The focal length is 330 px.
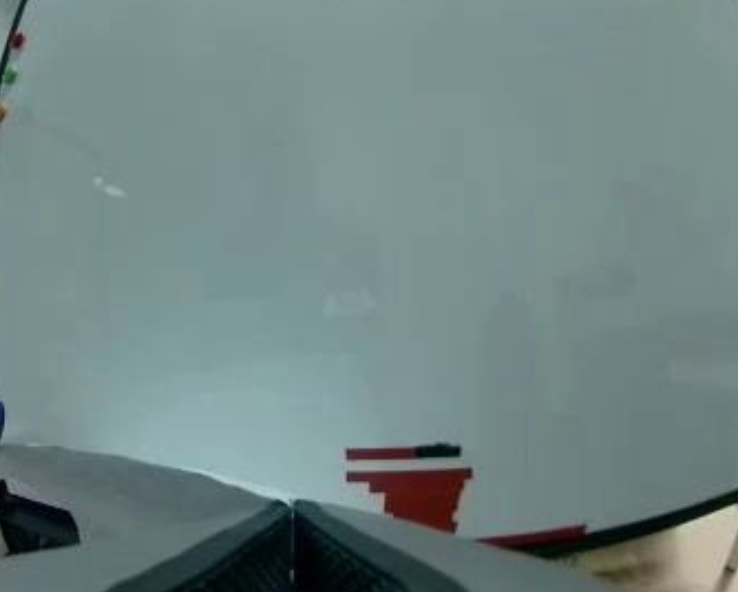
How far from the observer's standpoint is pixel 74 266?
0.858 ft

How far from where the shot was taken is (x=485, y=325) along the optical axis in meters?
0.263

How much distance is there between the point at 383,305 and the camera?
10.31 inches

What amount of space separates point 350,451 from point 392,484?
0.152 feet

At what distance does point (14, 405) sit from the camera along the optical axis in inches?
9.83

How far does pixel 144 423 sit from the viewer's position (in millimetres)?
253

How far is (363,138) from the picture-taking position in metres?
0.269

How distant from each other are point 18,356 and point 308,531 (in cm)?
42.8

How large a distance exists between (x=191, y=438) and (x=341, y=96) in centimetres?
33.2

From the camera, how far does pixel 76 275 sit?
0.855ft

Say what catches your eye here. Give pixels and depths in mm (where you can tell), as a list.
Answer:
- red block [412,482]: 255 mm
- sheet [144,487]

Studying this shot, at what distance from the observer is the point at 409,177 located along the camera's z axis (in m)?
0.268

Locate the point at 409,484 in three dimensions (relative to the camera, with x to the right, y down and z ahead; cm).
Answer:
(3.9, 15.5, 25.5)

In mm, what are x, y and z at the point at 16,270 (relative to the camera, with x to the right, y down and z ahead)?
(-408, -46, 261)

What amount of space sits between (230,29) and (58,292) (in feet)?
1.088
